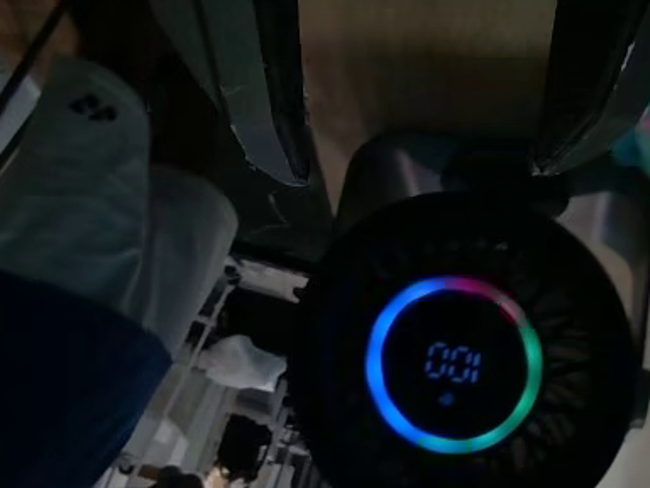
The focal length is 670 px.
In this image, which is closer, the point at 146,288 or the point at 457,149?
the point at 457,149

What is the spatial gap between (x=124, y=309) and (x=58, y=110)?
0.911 feet

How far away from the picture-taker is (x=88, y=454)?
33.31 inches

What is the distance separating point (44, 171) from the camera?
0.882 metres

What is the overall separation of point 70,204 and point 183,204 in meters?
0.168

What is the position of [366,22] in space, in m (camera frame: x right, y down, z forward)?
(0.018, -0.095, 0.294)

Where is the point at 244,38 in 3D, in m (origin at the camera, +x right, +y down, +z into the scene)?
(-0.009, -0.023, 0.076)

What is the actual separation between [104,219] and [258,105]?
844 millimetres

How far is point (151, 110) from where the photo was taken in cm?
97.3

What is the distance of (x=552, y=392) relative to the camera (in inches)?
10.88

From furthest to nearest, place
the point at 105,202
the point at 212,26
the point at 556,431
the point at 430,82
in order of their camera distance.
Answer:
1. the point at 105,202
2. the point at 430,82
3. the point at 556,431
4. the point at 212,26

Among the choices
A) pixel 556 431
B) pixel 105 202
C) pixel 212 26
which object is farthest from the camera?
pixel 105 202

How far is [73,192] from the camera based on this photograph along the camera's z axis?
2.882 ft

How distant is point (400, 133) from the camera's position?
361 millimetres

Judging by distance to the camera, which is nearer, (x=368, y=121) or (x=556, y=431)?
(x=556, y=431)

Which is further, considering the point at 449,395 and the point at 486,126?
the point at 486,126

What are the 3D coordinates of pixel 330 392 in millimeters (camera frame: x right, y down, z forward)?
(3, 66, 301)

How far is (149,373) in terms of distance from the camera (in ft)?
2.982

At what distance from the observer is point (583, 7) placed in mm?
89

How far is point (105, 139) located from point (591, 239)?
2.385 ft

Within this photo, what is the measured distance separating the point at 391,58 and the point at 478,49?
4.1cm

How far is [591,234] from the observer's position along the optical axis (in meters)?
0.345

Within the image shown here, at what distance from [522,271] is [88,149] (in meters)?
0.741
